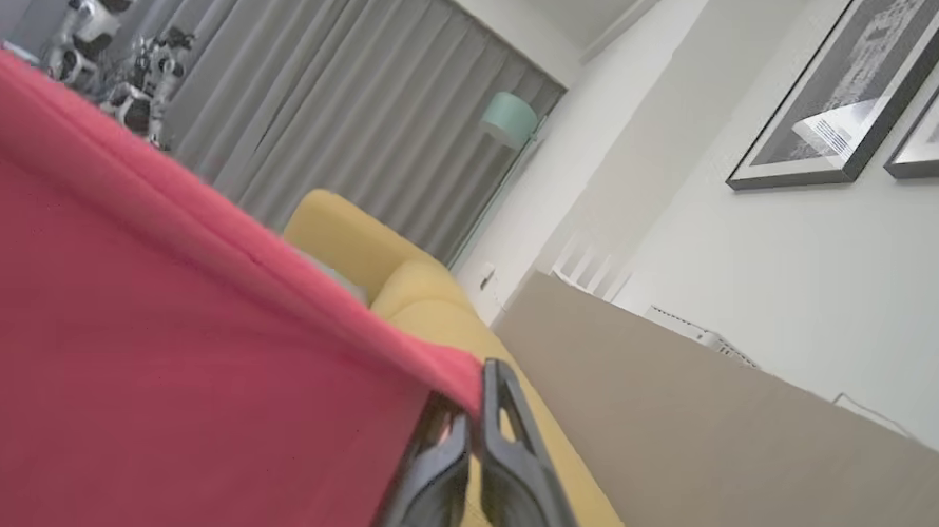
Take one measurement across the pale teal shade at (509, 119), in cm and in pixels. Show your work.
Actual size ≈ 29.9 cm
Endpoints: (487, 106), (532, 134)
Apparent size = √((532 − 487)² + (134 − 106)²) = 53 px
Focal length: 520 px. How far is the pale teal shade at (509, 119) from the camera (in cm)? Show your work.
Distance = focal length × actual size ÷ apparent size = 520 × 29.9 ÷ 53 = 293.4 cm
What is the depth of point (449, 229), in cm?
357.0
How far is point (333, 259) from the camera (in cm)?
266.1
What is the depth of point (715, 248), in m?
1.33
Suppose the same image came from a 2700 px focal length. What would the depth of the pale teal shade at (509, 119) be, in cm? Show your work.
Distance = focal length × actual size ÷ apparent size = 2700 × 29.9 ÷ 53 = 1523.2 cm
